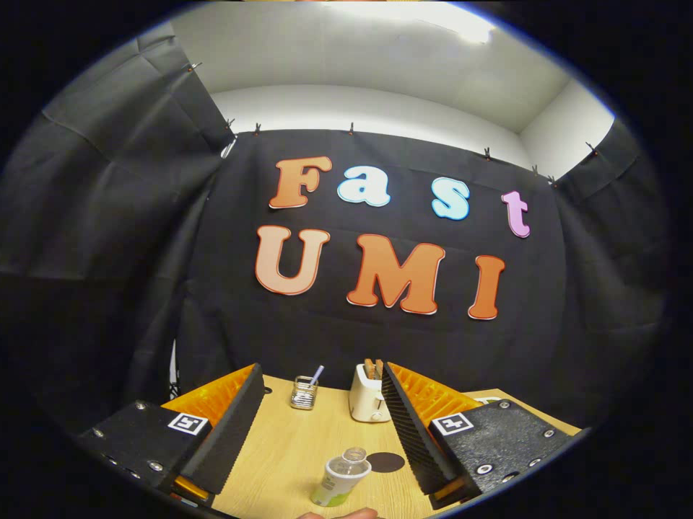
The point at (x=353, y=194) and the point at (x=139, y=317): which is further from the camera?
point at (x=353, y=194)
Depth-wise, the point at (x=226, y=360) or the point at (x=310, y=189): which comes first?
point at (x=226, y=360)
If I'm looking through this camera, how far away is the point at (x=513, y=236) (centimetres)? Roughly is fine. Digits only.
98
